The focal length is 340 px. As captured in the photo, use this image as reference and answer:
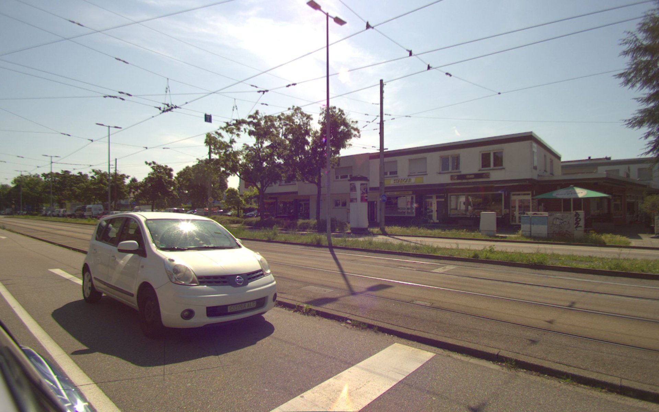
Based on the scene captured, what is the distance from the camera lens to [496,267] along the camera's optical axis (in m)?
9.34

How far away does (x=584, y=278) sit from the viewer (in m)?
7.90

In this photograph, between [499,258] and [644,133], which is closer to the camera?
[499,258]

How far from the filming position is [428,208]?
3509 cm

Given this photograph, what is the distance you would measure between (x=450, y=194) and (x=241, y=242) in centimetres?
2793

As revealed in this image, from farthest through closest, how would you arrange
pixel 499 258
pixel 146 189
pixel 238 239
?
pixel 146 189 > pixel 499 258 > pixel 238 239

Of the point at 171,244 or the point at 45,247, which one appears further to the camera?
the point at 45,247

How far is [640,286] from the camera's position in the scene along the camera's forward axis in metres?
6.96

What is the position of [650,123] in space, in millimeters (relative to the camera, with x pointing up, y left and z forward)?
(5714, -23580, 24785)

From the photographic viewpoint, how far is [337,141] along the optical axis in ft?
96.8

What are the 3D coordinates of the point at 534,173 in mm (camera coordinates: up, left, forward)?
(2203, -15235, 24841)

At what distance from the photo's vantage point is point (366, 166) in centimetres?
3378

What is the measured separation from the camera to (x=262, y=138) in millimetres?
33073

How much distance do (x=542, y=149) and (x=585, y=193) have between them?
7732 mm

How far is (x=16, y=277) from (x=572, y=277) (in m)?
13.0

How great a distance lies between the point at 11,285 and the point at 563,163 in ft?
161

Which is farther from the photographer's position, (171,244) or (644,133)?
(644,133)

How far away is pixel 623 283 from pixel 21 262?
643 inches

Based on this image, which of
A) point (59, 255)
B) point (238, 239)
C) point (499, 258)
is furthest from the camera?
point (59, 255)

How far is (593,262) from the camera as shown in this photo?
8.60 meters

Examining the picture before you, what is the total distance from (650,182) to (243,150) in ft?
124

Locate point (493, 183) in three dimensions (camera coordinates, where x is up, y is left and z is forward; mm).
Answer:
(1557, -12785, 25966)

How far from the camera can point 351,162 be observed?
115 ft
